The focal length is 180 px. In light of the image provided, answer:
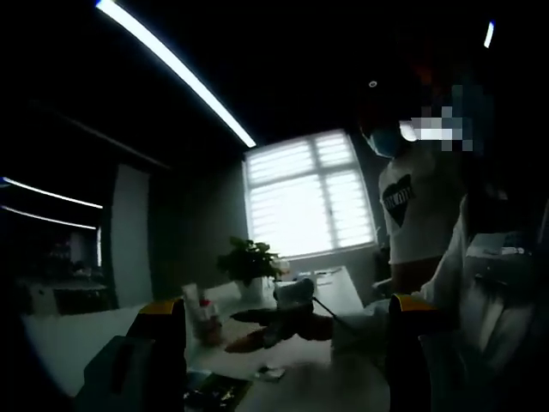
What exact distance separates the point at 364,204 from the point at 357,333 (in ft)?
7.61

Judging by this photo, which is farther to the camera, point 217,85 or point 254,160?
point 254,160

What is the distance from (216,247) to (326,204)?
175.3 centimetres

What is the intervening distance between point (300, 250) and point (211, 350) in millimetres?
2193

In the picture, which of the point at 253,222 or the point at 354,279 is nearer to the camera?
the point at 354,279

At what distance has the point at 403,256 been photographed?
20.18 inches

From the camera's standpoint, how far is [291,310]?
1.014ft

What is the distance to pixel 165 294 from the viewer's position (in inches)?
97.31

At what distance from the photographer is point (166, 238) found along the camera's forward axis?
9.274ft

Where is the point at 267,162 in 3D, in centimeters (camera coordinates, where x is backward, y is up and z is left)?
(-279.8, 85.9, 24.5)

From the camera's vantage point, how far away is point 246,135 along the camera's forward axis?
2279 mm

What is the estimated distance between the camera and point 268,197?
2.72m

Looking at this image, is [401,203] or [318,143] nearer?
[401,203]

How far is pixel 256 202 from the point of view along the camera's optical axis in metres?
2.76

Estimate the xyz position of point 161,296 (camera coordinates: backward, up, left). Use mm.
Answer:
(-2361, -1338, 2035)

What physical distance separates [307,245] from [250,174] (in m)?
1.43

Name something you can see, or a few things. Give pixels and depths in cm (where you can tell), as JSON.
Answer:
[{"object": "person", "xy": [416, 196], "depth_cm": 46.6}, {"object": "white sleeve", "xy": [377, 312], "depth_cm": 29.8}, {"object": "bright window", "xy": [311, 193]}]

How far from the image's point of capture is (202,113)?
2084 mm
